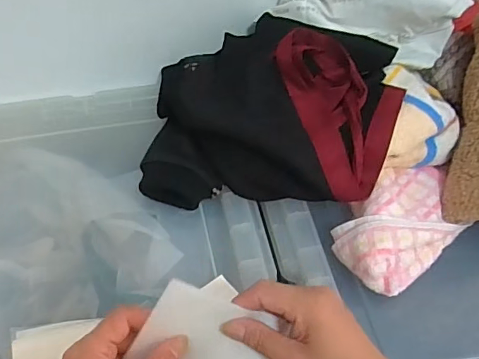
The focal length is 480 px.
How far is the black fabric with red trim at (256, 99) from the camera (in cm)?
54.3
